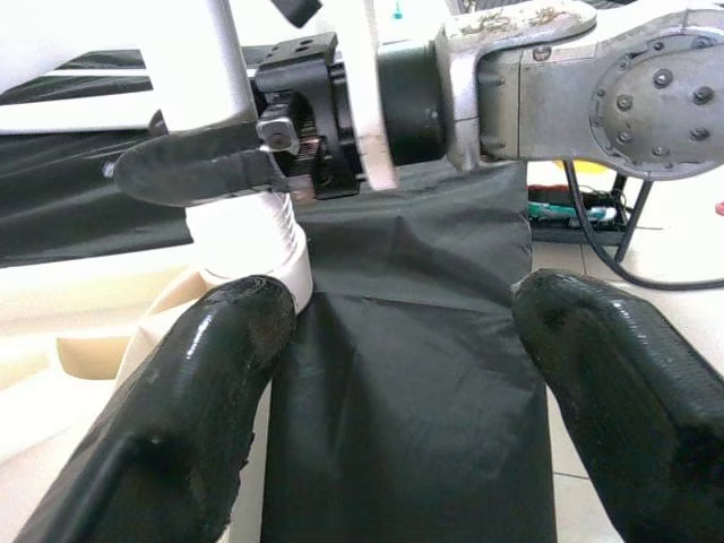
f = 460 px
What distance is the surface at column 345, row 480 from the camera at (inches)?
7 inches
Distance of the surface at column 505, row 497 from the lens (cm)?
18 centimeters
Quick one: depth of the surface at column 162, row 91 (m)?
0.16 meters
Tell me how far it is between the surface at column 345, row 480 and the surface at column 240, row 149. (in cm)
14 centimeters
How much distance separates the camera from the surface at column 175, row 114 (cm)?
16 centimeters
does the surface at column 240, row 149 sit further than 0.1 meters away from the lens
yes
